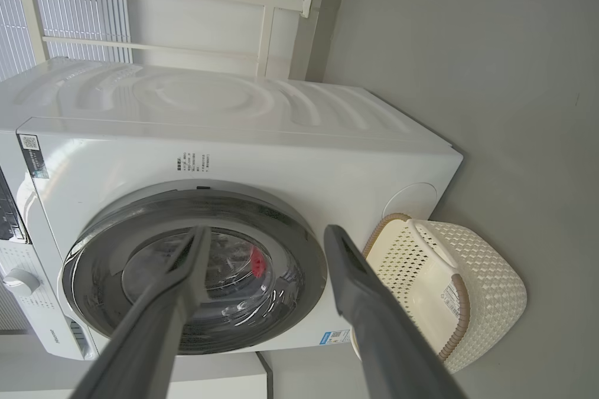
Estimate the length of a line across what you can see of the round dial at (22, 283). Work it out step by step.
Physical size: about 5.5 cm
Edges: (10, 271), (32, 293)
Size in pixels = sqrt((32 - 10)^2 + (293 - 271)^2) = 31 px
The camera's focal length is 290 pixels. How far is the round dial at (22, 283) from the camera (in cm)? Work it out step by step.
Distance = focal length * physical size / size in pixels = 290 * 5.5 / 31 = 51.5 cm
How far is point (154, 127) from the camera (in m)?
0.433
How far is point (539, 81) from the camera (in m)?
0.395
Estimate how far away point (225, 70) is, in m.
1.325
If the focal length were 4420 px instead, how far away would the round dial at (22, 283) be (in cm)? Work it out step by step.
Distance = focal length * physical size / size in pixels = 4420 * 5.5 / 31 = 784.2 cm
